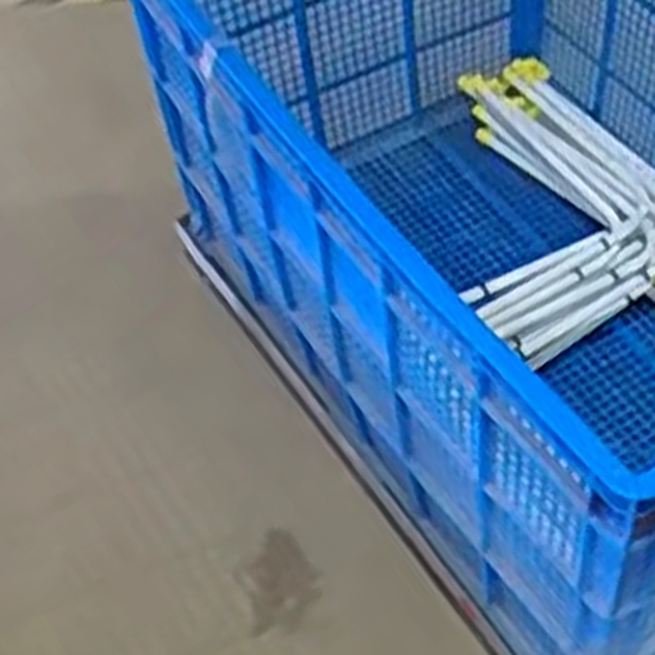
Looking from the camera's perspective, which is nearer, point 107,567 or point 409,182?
point 107,567

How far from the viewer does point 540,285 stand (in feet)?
5.47

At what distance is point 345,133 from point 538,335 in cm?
54.3

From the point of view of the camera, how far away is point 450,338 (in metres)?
1.13

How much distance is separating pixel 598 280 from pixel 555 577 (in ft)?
2.01

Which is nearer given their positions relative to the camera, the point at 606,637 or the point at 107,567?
the point at 606,637

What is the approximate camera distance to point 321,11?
178.3cm

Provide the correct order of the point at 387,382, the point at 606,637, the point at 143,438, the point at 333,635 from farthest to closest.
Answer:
the point at 143,438
the point at 333,635
the point at 387,382
the point at 606,637

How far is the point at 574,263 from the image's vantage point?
5.531 feet

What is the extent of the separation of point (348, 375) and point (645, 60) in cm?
73.6

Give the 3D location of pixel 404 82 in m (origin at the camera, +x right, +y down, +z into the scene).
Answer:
(0.131, -0.396, 1.963)

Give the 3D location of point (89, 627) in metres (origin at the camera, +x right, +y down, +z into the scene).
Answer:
(-0.335, 0.424, 1.657)

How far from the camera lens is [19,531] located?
1748 millimetres

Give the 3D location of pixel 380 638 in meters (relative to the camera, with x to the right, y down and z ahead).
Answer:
(0.076, 0.463, 1.690)

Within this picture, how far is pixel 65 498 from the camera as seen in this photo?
1.75 metres

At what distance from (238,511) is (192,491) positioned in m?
0.09

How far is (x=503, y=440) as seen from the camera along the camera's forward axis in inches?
44.16

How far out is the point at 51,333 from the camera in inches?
81.80

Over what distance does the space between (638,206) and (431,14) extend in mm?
457

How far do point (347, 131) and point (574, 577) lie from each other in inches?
42.06

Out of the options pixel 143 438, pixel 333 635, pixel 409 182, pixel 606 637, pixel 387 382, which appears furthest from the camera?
pixel 409 182

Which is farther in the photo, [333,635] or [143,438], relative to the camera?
[143,438]

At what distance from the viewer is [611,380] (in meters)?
1.70
